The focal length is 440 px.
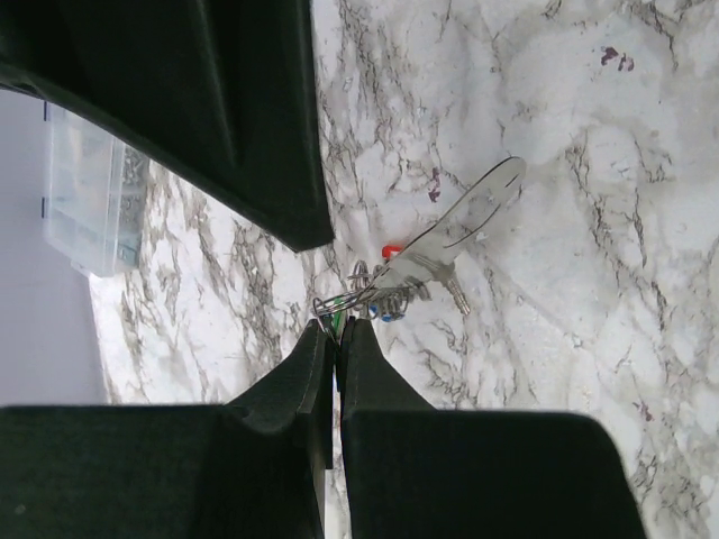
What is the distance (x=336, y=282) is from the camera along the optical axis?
384mm

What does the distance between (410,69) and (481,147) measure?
0.08m

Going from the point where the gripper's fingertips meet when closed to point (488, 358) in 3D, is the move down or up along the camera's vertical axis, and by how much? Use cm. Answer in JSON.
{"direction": "down", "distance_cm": 4.3}

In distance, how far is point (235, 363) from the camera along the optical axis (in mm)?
466

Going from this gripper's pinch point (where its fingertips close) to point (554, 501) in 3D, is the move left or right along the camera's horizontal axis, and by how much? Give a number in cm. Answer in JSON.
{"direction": "right", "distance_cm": 2.0}

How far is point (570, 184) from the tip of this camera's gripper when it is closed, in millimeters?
207

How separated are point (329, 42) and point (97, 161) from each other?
30.0cm

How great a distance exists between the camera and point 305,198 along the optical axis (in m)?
0.13

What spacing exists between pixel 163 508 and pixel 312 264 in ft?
1.20

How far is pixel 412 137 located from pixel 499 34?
0.287 ft

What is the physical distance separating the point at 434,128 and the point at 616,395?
22.1 cm

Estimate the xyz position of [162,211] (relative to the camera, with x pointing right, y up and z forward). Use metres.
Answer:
(-0.224, 0.071, 0.490)

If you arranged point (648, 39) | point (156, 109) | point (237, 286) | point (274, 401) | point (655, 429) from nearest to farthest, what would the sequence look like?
point (274, 401)
point (156, 109)
point (648, 39)
point (655, 429)
point (237, 286)

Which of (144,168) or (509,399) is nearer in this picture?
(509,399)

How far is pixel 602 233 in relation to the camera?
27.6cm

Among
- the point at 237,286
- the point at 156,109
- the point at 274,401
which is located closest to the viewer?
the point at 274,401

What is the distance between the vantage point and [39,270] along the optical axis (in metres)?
0.55

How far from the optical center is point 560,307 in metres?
0.29

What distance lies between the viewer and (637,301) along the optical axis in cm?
27.2

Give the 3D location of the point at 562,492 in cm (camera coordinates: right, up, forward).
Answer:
(1.4, -1.5, 3.0)

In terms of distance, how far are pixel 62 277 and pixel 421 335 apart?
496 mm

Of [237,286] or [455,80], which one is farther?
[237,286]

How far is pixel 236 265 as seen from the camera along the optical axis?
0.44m

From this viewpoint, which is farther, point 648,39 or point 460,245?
point 460,245

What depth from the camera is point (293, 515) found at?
0.07 metres

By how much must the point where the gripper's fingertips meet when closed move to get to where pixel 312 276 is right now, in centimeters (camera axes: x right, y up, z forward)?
(-3.8, 1.7, 24.7)

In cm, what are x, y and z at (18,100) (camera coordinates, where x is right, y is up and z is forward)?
(-41.9, 21.2, 53.0)
